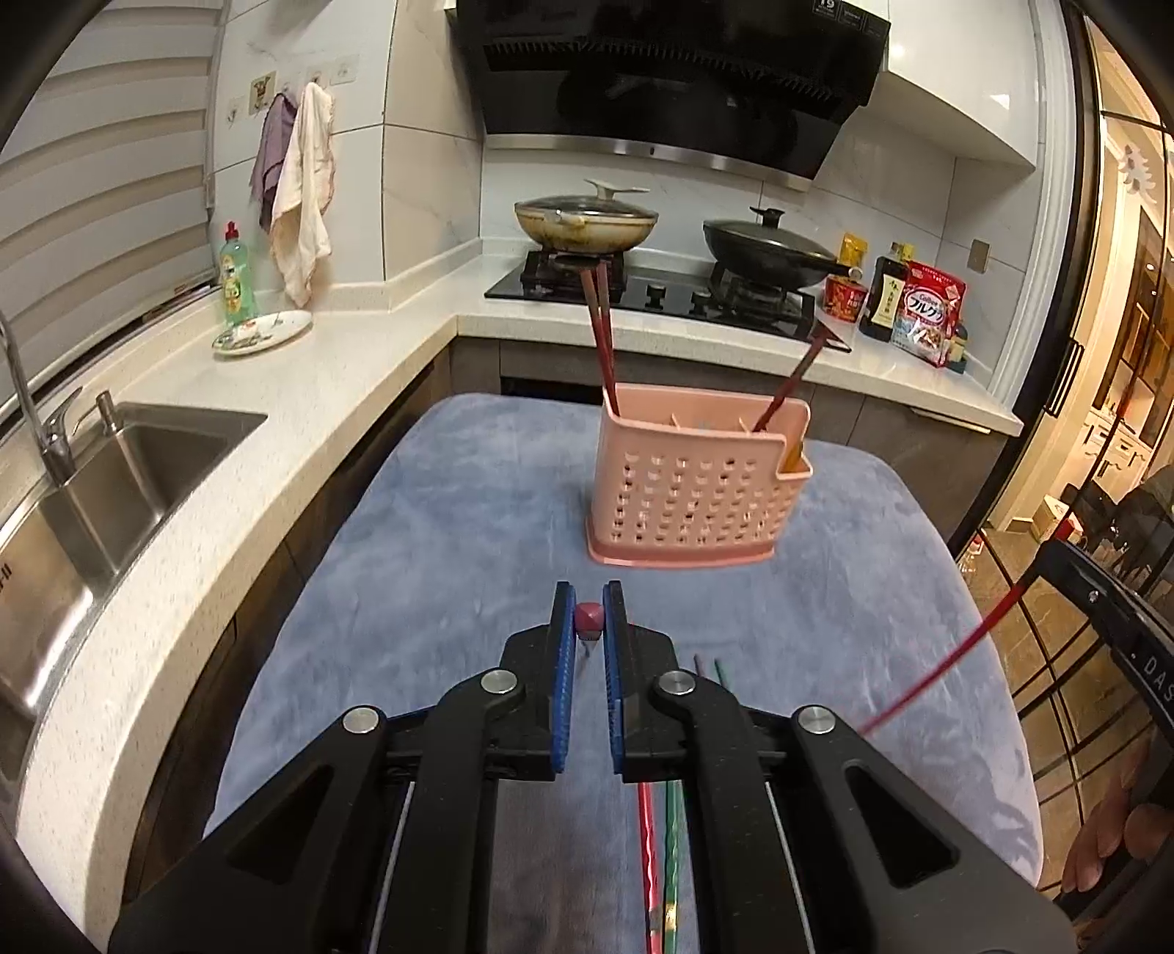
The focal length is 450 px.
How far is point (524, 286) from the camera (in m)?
0.865
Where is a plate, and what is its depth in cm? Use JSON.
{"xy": [263, 332], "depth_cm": 62.8}
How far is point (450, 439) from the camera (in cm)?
52.7
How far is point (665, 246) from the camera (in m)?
1.165
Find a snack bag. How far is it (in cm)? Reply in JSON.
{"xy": [931, 299], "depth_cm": 85.9}
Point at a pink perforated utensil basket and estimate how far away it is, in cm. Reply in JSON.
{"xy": [690, 488], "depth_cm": 34.8}
